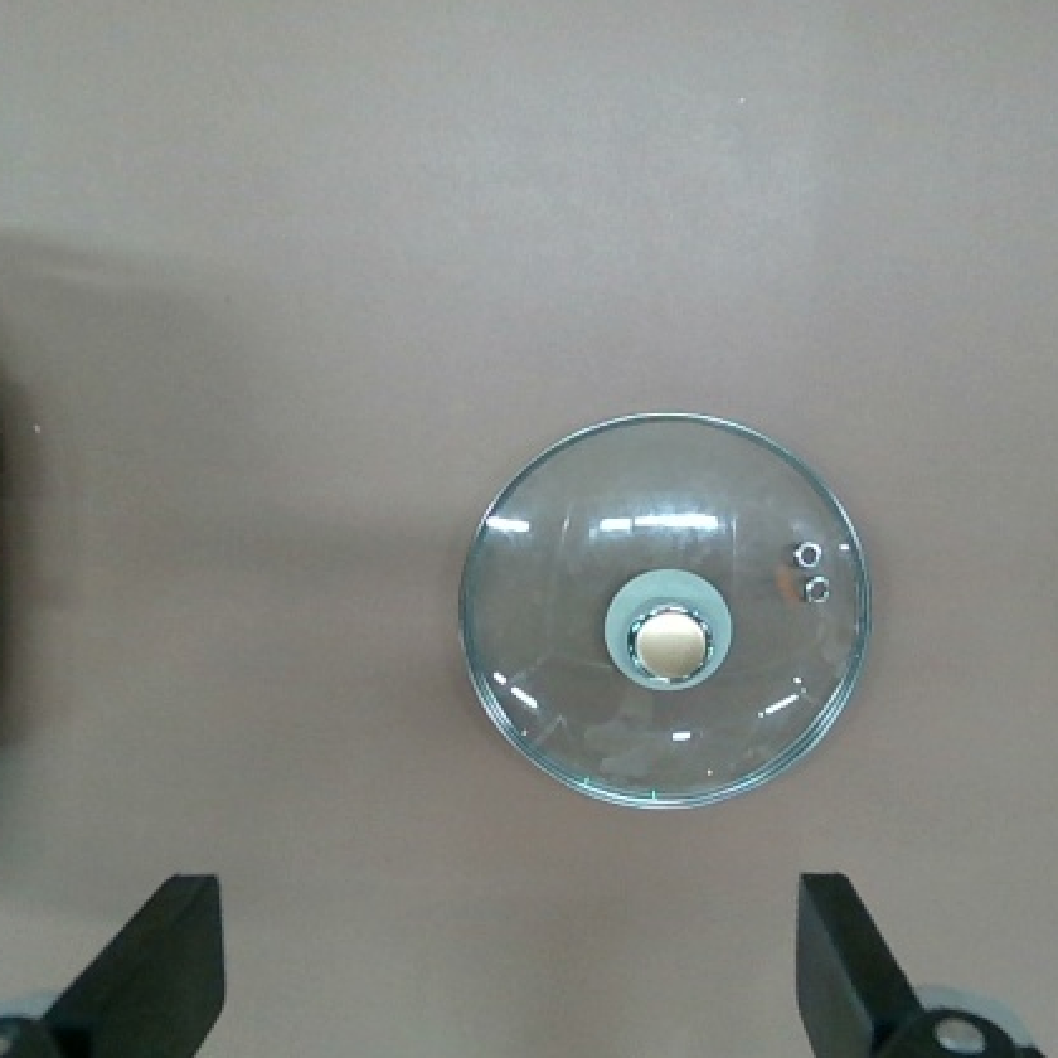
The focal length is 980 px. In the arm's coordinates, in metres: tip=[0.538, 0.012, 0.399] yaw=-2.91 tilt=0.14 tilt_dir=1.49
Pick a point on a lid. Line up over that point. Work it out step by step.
Lid: at (663, 585)
Where the gripper would land: (587, 478)
Gap right in the image ≈ 0.043 m
Gap up in the image ≈ -0.062 m
Image right, in the arm's axes = (cos(yaw), sin(yaw)) = (cos(-2.91), sin(-2.91)) = (-0.973, -0.230)
Image up, in the arm's axes = (-sin(yaw), cos(yaw)) = (0.230, -0.973)
Move = gap right × image right + gap up × image up = 0.043 × (-0.973, -0.230) + (-0.062) × (0.230, -0.973) = (-0.056, 0.050) m
New position = tip + move = (0.538, 0.012) + (-0.056, 0.050) = (0.482, 0.062) m
Length of the move = √((-0.056)² + 0.050²) = 0.075 m
Already lined up (within 0.02 m)? 0.075 ≥ 0.02, so no
